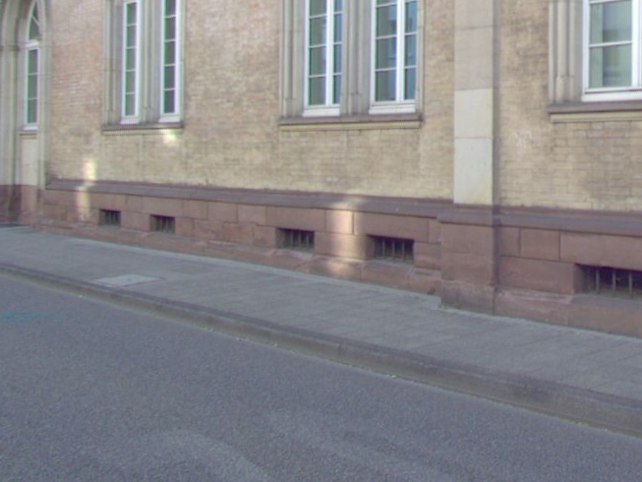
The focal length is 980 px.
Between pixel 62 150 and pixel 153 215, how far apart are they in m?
3.91

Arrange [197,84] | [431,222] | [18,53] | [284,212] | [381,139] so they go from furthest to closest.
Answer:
[18,53]
[197,84]
[284,212]
[381,139]
[431,222]

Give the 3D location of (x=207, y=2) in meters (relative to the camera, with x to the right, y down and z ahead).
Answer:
(-1.51, -3.17, 13.84)

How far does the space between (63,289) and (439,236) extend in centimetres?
477

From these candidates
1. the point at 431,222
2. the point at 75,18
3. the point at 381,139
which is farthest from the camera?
the point at 75,18

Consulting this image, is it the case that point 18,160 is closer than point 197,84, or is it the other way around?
point 197,84

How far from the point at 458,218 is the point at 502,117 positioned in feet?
3.26

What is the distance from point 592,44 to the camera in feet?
26.1

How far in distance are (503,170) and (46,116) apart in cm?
1204

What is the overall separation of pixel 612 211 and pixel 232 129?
678cm

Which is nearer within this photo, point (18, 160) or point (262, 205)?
point (262, 205)

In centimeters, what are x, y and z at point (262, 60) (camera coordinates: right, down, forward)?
(-71, -220, 1265)

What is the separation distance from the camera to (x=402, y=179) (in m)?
10.4

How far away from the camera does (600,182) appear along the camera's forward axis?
305 inches

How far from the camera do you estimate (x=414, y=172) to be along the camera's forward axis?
10.2m

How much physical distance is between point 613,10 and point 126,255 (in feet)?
28.1

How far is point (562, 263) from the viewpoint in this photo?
26.4 feet

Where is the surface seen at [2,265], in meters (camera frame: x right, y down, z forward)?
(-4.12, 0.26, 14.58)

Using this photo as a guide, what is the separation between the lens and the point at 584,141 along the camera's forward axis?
7848mm

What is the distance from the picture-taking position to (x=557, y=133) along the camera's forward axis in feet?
26.5

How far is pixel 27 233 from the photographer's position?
1927 cm

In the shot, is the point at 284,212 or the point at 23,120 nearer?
the point at 284,212

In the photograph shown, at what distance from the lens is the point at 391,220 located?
10.4m
